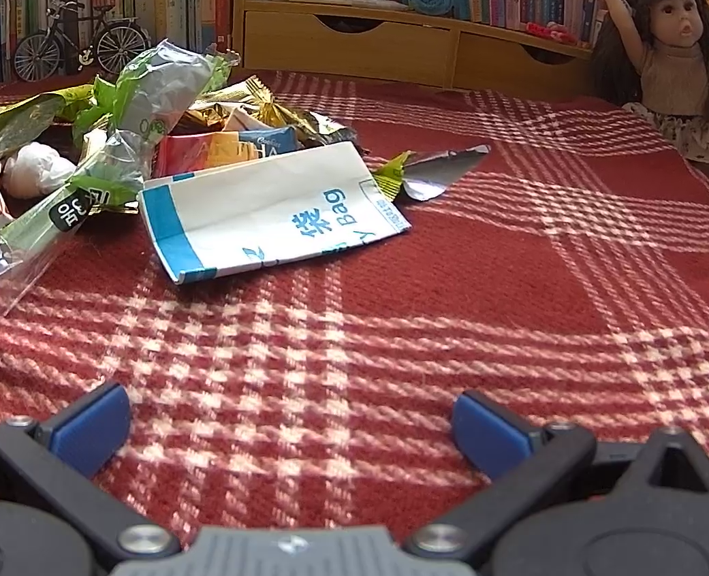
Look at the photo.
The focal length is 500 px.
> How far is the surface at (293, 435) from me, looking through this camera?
145 mm
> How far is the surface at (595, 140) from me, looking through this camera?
445 mm
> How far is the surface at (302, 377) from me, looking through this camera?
165 mm
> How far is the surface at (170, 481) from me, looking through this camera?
126 mm
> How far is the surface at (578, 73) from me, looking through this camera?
549 mm
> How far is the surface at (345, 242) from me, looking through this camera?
232 mm
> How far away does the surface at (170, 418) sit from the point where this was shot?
144 mm
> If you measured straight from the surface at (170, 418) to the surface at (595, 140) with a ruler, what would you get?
459 mm
